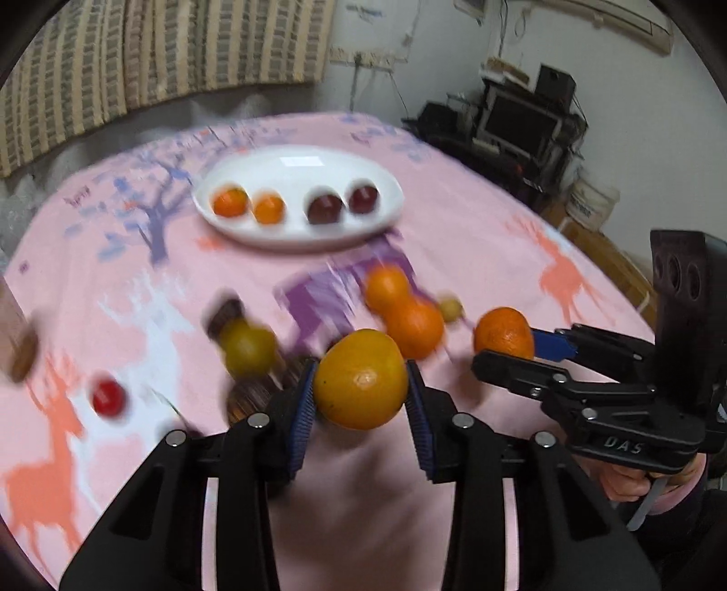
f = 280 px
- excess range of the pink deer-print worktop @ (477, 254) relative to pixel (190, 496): 261 mm.
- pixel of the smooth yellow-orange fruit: (361, 379)
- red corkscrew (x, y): Not in view.
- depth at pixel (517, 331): 133 mm.
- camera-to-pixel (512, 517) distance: 117 mm.
